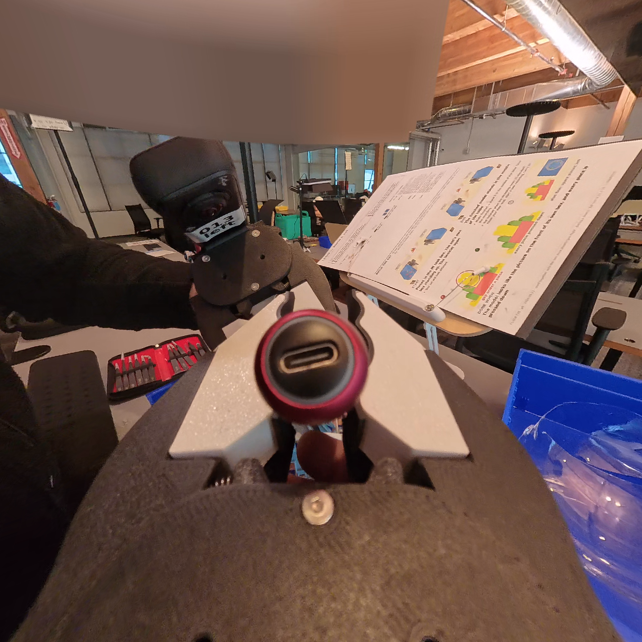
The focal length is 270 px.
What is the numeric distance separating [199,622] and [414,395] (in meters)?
0.06

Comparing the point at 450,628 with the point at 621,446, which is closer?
the point at 450,628

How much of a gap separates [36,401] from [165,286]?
1.249 feet

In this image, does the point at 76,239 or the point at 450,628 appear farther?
the point at 76,239

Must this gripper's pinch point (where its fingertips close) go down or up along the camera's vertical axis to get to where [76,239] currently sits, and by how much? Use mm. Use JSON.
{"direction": "up", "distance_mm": 79}

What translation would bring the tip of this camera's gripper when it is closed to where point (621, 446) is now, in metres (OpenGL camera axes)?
(0.340, -0.157, -0.153)

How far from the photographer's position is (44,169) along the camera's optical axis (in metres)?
4.81

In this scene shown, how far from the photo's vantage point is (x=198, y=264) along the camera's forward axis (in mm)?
194

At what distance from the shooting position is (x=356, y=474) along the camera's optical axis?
0.10 m

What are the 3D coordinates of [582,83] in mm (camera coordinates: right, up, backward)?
(4321, 3913, -4443)

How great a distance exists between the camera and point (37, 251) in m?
0.27

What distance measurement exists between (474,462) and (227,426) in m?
0.06

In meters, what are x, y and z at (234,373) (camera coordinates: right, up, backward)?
(-0.027, -0.016, -0.083)

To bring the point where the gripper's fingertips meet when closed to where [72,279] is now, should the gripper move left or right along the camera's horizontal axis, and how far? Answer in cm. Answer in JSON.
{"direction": "left", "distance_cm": 27.7}

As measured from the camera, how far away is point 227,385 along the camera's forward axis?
79 millimetres

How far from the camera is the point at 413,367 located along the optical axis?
0.09 metres

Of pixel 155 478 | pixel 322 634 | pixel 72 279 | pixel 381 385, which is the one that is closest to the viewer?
pixel 322 634

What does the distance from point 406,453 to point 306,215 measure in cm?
385.2

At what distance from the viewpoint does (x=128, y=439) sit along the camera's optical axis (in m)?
0.06

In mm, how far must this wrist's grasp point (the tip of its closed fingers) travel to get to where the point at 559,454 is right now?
368

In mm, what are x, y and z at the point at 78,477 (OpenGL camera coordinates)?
(-295, -191, -328)

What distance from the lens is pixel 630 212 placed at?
119.61 inches

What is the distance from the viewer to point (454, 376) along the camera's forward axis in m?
0.08

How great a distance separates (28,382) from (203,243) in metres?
0.57

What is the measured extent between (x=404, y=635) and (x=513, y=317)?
0.36 meters

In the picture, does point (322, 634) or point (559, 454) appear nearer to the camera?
point (322, 634)

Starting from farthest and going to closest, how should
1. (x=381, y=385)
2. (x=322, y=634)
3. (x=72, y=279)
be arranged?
(x=72, y=279) > (x=381, y=385) > (x=322, y=634)
